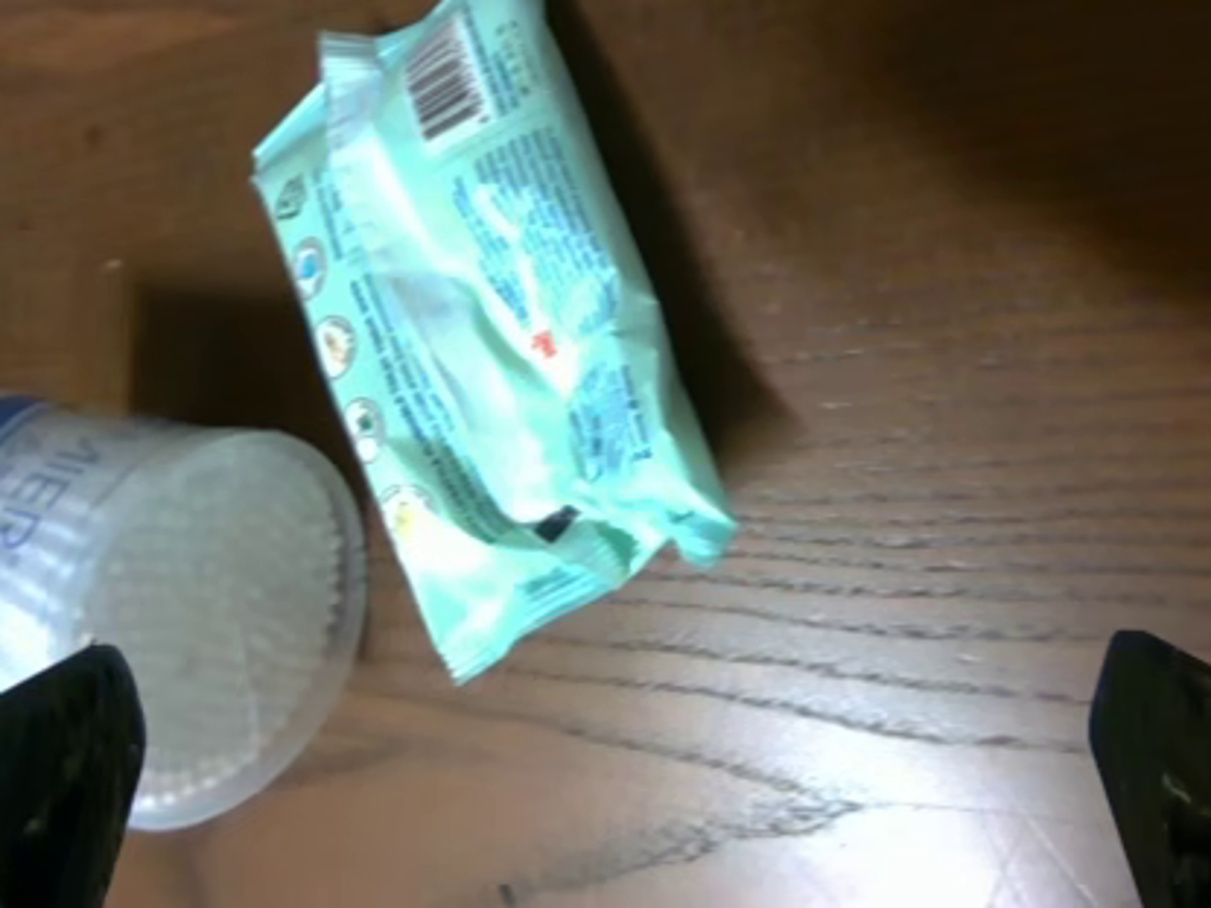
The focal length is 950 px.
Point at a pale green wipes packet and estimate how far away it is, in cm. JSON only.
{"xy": [474, 290], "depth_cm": 18.3}
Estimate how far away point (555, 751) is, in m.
0.211
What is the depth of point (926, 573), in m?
0.175
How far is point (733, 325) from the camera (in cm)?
18.6
